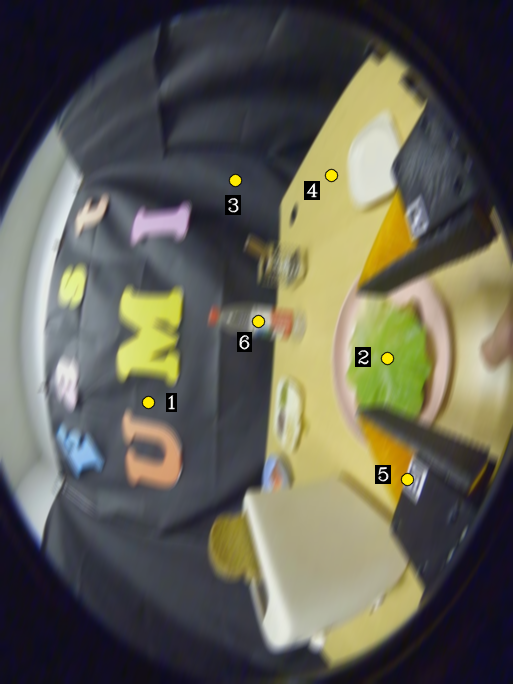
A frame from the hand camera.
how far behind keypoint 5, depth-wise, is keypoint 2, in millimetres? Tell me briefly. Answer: It's 120mm farther away.
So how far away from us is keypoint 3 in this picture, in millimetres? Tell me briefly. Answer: Keypoint 3 sits about 838mm away.
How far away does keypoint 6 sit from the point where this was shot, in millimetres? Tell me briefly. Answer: Around 483mm.
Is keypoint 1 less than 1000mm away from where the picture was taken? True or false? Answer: true
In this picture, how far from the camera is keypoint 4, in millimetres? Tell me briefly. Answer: The camera is 357mm from keypoint 4.
